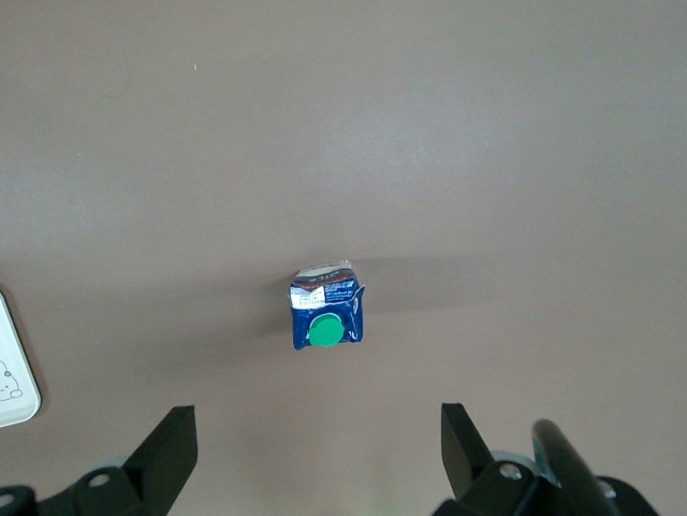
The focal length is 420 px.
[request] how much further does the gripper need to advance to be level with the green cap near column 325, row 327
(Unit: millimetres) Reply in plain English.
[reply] Along where the gripper points, the separation between its tips and the green cap near column 325, row 327 is 238 millimetres.
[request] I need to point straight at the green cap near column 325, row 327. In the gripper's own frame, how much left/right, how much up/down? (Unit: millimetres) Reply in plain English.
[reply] The sideways and vertical offset from the gripper's axis to the green cap near column 325, row 327 is 7 millimetres to the left and 34 millimetres down.
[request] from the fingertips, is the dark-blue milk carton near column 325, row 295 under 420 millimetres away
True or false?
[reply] true
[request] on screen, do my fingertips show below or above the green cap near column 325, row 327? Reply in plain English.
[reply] The fingertips appear below the green cap near column 325, row 327 in the frame.
